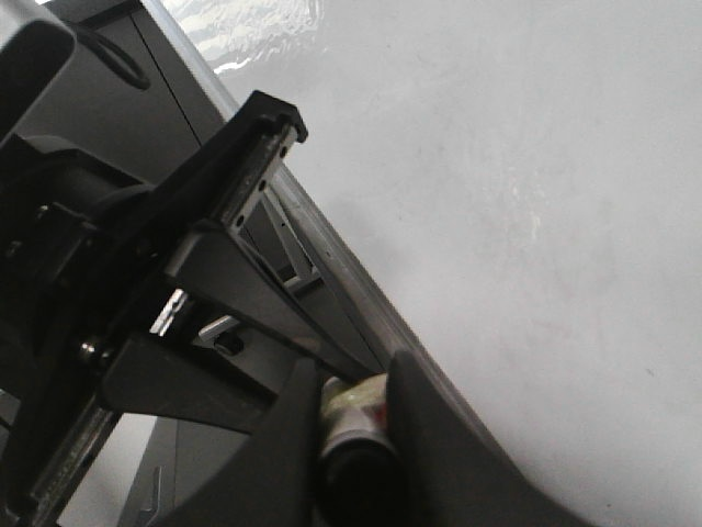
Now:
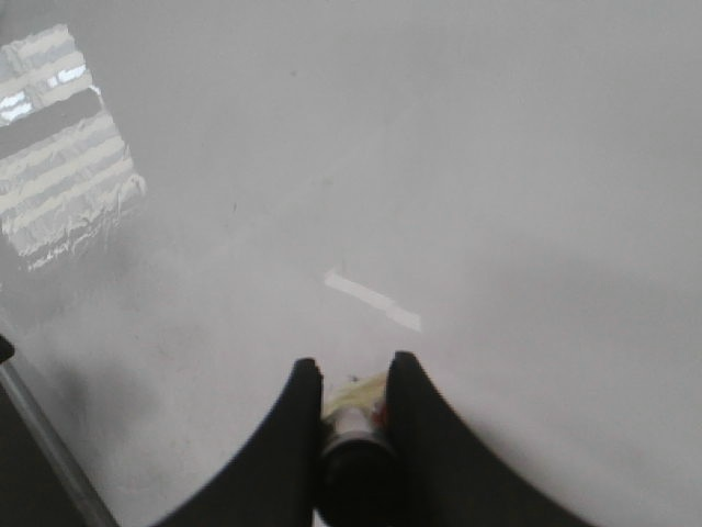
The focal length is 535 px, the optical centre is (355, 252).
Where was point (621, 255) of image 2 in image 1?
out of view
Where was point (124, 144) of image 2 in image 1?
out of view
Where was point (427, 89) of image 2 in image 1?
out of view
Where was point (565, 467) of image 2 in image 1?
out of view
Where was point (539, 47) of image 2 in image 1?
out of view
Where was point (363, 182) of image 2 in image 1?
out of view
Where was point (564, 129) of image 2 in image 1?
out of view
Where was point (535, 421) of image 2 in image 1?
out of view
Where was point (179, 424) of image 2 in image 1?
[419, 139]
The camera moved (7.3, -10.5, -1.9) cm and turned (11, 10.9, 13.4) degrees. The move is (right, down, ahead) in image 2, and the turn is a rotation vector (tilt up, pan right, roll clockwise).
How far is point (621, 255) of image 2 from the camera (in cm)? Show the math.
In image 1: out of view, so can't triangulate
Depth ≈ 18.2 cm
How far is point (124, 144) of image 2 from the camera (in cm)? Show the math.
In image 1: out of view, so can't triangulate
Depth ≈ 39.4 cm
